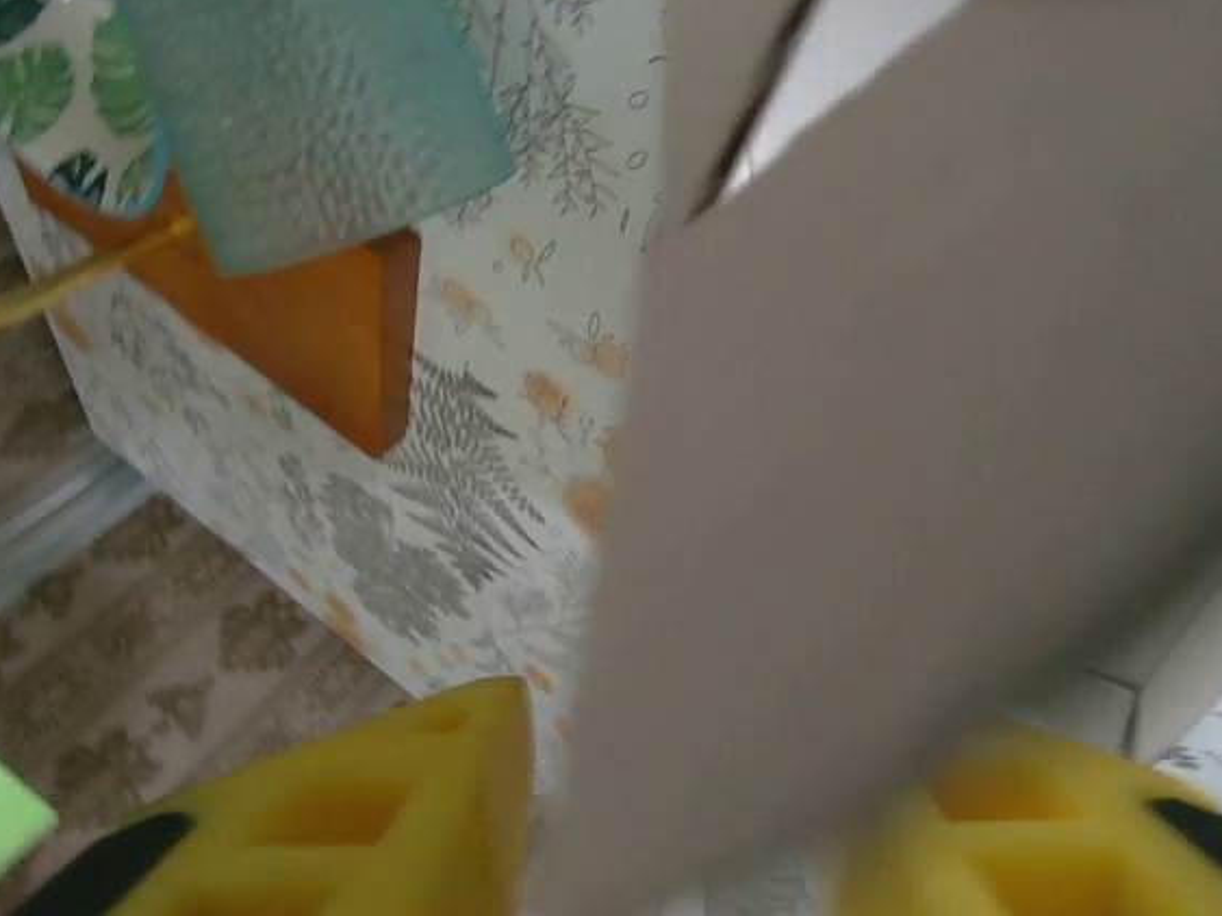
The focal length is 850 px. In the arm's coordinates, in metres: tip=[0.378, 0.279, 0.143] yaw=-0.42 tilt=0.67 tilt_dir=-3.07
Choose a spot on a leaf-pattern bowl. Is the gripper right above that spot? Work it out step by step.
Leaf-pattern bowl: at (44, 53)
Where the gripper would land: (1013, 223)
Gap right in the picture ≈ -0.290 m
Gap up in the picture ≈ -0.007 m (measured in the arm's xy plane; from this camera angle, the point appears above the landing spot)
Picture right, in the arm's axes = (cos(yaw), sin(yaw)) = (cos(-0.42), sin(-0.42)) = (0.913, -0.408)
Picture up, in the arm's axes = (-sin(yaw), cos(yaw)) = (0.408, 0.913)
Move = gap right × picture right + gap up × picture up = -0.290 × (0.913, -0.408) + (-0.007) × (0.408, 0.913) = (-0.268, 0.112) m
New position = tip + move = (0.378, 0.279) + (-0.268, 0.112) = (0.110, 0.391) m
Distance to move = √((-0.268)² + 0.112²) = 0.290 m
Lined up (within 0.02 m)? 0.290 ≥ 0.02, so no
